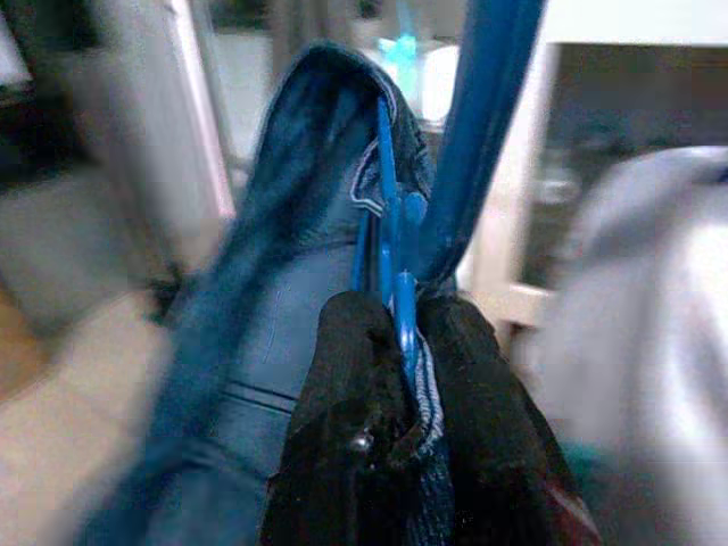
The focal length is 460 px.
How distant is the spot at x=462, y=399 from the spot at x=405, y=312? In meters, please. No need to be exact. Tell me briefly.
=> From the spot at x=405, y=312 to the spot at x=462, y=399 it is 0.02 m.
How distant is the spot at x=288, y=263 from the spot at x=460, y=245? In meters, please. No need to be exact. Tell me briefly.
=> From the spot at x=460, y=245 to the spot at x=288, y=263 it is 0.12 m.
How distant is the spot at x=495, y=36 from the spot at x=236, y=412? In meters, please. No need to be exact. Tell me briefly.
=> From the spot at x=236, y=412 to the spot at x=495, y=36 it is 0.15 m.
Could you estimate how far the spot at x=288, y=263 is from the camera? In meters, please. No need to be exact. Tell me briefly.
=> The distance from the camera to the spot at x=288, y=263 is 0.19 m.
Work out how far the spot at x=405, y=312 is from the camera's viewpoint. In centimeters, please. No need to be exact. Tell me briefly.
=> The z-distance from the camera to the spot at x=405, y=312 is 8 cm.
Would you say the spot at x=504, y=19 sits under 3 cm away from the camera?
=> No.
